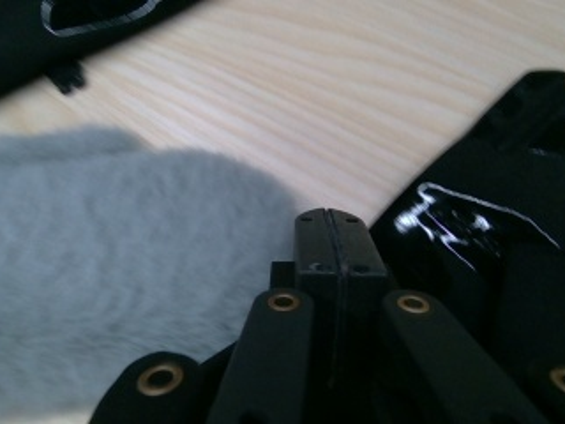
**Question:** Tell which is farther away: point [364, 304] or the black glove at [551, 232]. Return JSON.
**Answer:** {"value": "black glove at [551, 232]"}

**Question:** Report the depth value at point [166, 363]. Give it in cm. Return JSON.
**Answer:** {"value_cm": 6.0}

**Question:** Of point [135, 159] and point [67, 403], which sits deeper in the scene? Return JSON.
**Answer:** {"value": "point [135, 159]"}

